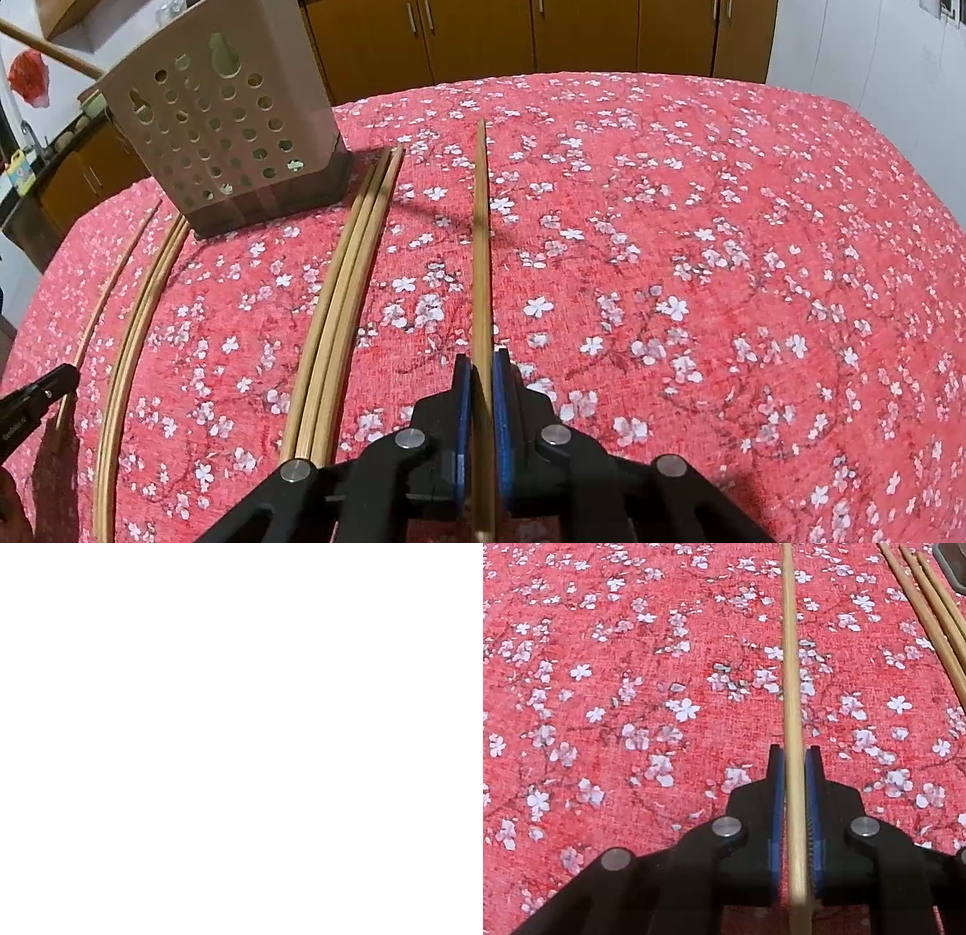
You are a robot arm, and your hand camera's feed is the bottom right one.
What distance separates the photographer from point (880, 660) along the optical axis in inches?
6.00

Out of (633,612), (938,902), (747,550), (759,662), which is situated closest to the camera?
(938,902)

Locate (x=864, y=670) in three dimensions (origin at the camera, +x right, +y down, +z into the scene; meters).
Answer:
(0.063, -0.030, 0.150)

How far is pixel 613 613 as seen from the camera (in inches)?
6.99

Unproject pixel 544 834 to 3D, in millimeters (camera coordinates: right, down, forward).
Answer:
(-70, 39, 124)

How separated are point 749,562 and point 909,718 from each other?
5.10 inches

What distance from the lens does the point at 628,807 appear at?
128 millimetres

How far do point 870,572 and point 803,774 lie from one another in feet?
0.499

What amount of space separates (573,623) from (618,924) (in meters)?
0.163

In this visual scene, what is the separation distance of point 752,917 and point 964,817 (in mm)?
86

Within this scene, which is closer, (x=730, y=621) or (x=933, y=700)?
(x=933, y=700)

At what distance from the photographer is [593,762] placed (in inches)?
5.40

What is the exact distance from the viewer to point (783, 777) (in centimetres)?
10.1

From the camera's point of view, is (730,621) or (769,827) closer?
(769,827)

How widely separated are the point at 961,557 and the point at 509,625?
28.2 cm

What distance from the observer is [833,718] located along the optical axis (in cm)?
14.0

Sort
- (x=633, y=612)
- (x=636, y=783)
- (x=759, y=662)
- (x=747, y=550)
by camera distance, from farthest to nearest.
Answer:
1. (x=747, y=550)
2. (x=633, y=612)
3. (x=759, y=662)
4. (x=636, y=783)

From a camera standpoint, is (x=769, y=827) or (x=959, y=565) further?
(x=959, y=565)

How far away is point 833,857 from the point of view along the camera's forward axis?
0.071 meters

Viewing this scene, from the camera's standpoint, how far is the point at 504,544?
232 mm

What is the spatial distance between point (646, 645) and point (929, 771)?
13.7 centimetres

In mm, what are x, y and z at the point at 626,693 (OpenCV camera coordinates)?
(-43, -18, 152)

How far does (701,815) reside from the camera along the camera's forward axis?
125mm
